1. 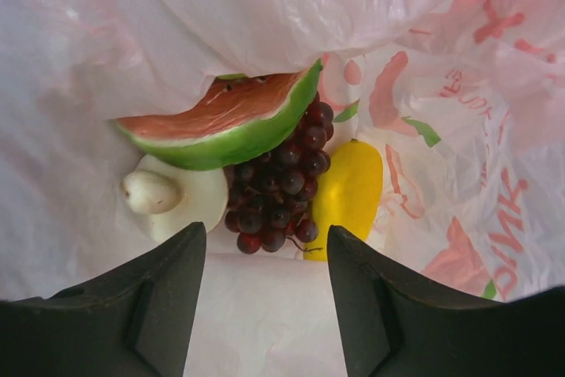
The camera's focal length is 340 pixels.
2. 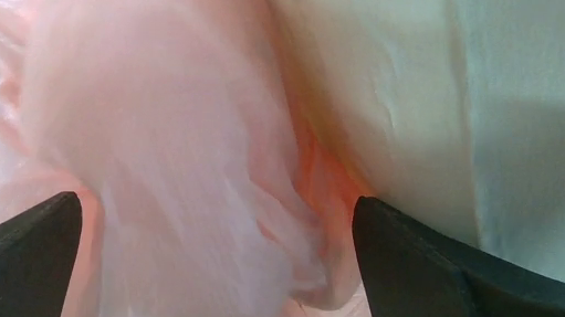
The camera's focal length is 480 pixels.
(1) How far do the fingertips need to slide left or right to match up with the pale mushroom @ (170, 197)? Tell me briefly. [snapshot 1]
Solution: 6.5 centimeters to the left, approximately.
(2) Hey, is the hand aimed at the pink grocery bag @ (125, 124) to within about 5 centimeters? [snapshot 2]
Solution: Yes
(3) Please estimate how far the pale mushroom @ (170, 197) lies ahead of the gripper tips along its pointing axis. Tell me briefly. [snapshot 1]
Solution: Looks like 6.1 centimeters.
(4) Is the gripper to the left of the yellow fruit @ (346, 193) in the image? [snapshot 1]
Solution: Yes
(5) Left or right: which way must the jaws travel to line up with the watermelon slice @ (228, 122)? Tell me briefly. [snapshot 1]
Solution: I'd say left.
